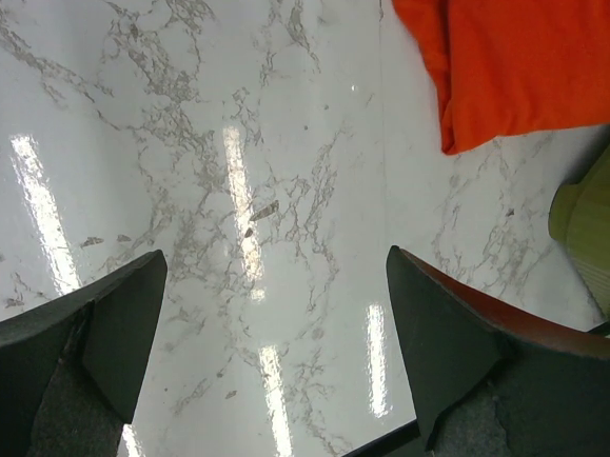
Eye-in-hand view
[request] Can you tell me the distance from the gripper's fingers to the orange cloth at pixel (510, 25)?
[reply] Approximately 28.6 cm.
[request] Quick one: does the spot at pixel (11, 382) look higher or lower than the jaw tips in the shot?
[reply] Lower.
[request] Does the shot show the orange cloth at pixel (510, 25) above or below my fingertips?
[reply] Above.
